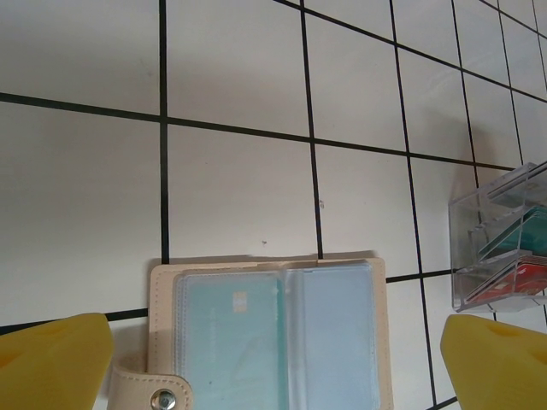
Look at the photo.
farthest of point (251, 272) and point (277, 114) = Point (277, 114).
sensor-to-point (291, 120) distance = 225 mm.
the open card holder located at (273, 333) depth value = 189 mm.
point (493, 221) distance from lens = 272 mm.
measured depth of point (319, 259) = 220 mm.
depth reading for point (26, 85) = 152 mm.
